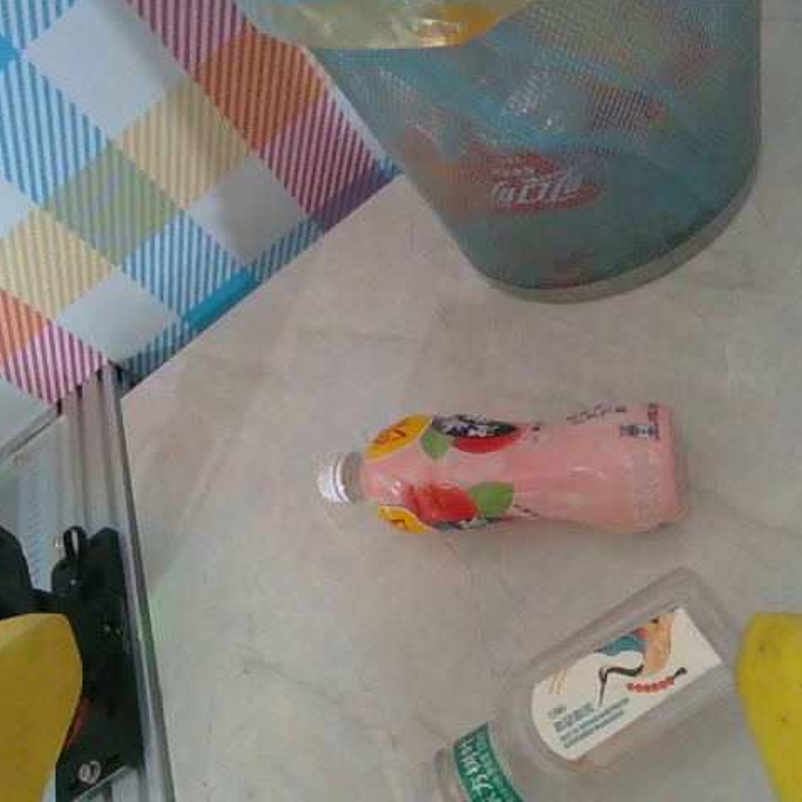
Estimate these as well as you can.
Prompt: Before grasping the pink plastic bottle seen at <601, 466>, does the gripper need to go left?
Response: No.

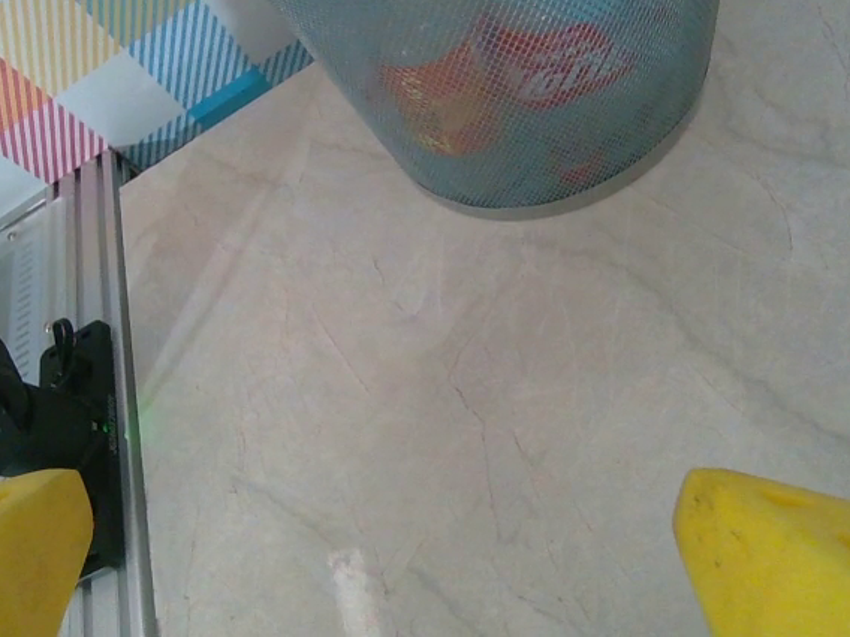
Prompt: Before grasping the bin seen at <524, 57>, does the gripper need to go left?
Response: No.

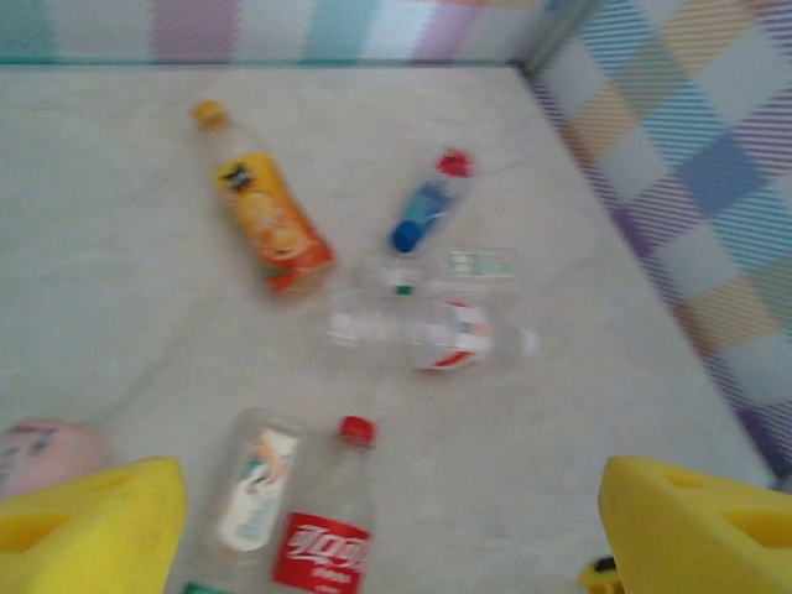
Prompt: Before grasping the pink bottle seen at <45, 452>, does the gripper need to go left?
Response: Yes.

